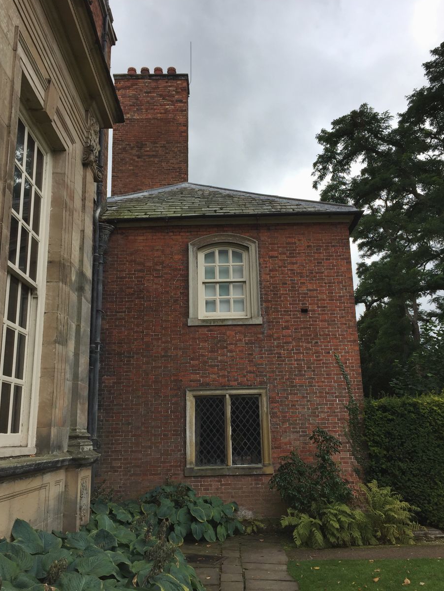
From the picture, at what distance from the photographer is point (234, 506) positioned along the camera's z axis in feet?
30.0

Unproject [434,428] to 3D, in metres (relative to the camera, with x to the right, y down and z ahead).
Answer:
(3.88, 2.44, 9.28)

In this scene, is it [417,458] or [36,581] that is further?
[417,458]

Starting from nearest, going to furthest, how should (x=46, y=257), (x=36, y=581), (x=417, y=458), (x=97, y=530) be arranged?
1. (x=36, y=581)
2. (x=97, y=530)
3. (x=46, y=257)
4. (x=417, y=458)

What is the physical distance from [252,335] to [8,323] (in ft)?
19.3

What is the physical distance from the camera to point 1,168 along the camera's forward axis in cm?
437

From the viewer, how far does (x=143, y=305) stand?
10466 millimetres

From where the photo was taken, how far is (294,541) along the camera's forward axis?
8419 mm

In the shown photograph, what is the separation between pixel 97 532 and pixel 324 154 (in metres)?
20.6

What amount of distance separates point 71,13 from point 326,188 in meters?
17.8

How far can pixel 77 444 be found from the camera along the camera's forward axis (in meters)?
6.17

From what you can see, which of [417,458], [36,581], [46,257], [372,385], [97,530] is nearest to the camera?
[36,581]

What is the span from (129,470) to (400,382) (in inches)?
240

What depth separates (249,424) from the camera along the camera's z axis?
9881 millimetres

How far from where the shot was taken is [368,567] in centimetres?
672

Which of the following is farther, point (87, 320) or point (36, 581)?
point (87, 320)

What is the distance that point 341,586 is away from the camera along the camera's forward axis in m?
5.99

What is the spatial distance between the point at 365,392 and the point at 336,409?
57.2 ft

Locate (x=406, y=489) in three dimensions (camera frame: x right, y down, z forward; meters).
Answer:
(3.29, 3.46, 9.03)

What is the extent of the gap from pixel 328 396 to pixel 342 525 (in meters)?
2.49

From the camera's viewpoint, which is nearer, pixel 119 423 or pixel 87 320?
pixel 87 320

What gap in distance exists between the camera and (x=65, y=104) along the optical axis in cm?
644

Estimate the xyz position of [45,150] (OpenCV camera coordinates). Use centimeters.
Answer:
(-220, -180, 629)
